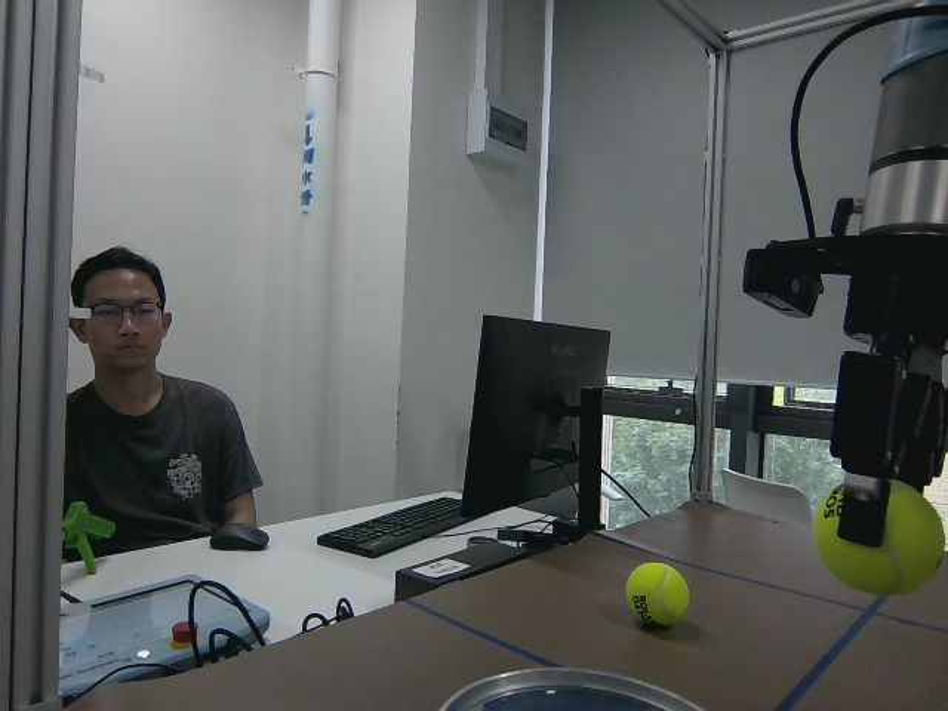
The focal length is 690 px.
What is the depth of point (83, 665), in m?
0.76
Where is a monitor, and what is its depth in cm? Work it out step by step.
Position in the image: (535, 363)
Edges: (531, 499), (551, 323)
Apparent span = √((551 - 531)² + (499 - 323)²) = 177 px
True span ≈ 31.5 cm
Distance = focal length · true span / apparent span = 690 · 31.5 / 177 = 122.8 cm
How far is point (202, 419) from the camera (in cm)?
156.1
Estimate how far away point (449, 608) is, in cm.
78.3
